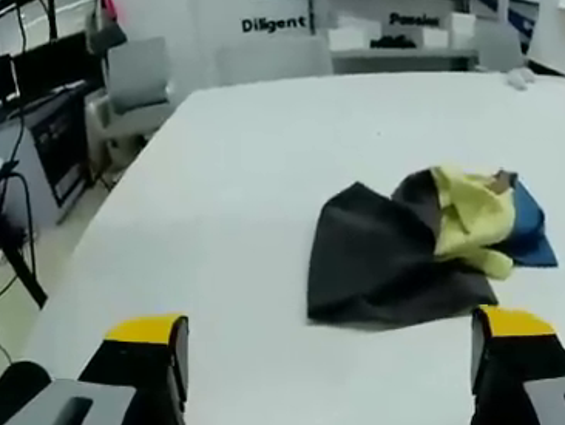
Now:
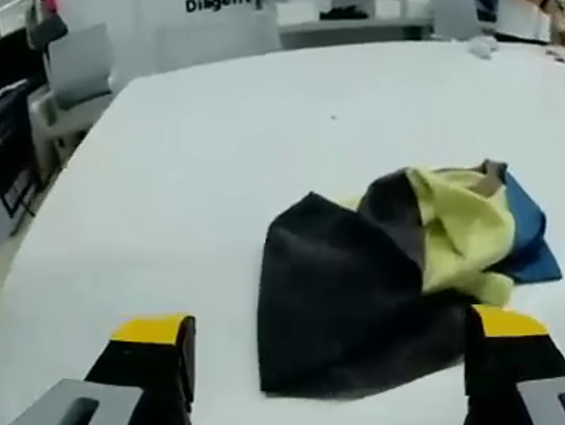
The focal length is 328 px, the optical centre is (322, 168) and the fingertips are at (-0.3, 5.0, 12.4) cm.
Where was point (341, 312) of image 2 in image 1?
[374, 265]
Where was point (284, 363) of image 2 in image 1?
[327, 299]
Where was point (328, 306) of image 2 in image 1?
[364, 260]
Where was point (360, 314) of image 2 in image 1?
[388, 267]
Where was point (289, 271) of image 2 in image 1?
[336, 235]
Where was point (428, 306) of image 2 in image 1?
[439, 268]
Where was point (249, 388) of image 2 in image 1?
[297, 316]
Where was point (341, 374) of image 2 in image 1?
[371, 311]
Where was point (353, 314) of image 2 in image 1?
[383, 266]
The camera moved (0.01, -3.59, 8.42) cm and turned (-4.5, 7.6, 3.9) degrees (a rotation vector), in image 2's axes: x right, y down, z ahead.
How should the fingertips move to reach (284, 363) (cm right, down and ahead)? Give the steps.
In image 1: (327, 299)
Lens distortion: too large to triangulate
Depth by eye ≈ 18.2 cm
Right of the camera ≈ -2.4 cm
Down from the camera ≈ 12.5 cm
From the fingertips = (right, down, depth) − fingertips = (-2.4, 12.5, 18.2) − (-0.3, 5.0, 12.4) = (-2.1, 7.5, 5.8) cm
Between the fingers? no
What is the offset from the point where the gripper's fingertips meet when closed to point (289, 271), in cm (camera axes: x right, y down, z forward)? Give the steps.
In image 1: (336, 235)
Lens distortion: small
Corrected for the turn = (336, 235) rotated by (4.5, -7.6, -3.9) degrees = (296, 209)
Shift in y = 209 − 271 = -62 px
Pixels from centre = 209 − 168 = 41 px
Depth = (focal length × move down − pixels from centre × move ahead) ÷ shift = (328 × (-3.59) − 41 × 8.42) ÷ (-62) = (-1177.52 − 345.22) ÷ (-62) = -1522.74 ÷ (-62) = 24.6 cm
Right of the camera ≈ -2.6 cm
Down from the camera ≈ 8.0 cm
From the fingertips = (right, down, depth) − fingertips = (-2.6, 8.0, 24.6) − (-0.3, 5.0, 12.4) = (-2.3, 3.0, 12.2) cm
Between the fingers? no
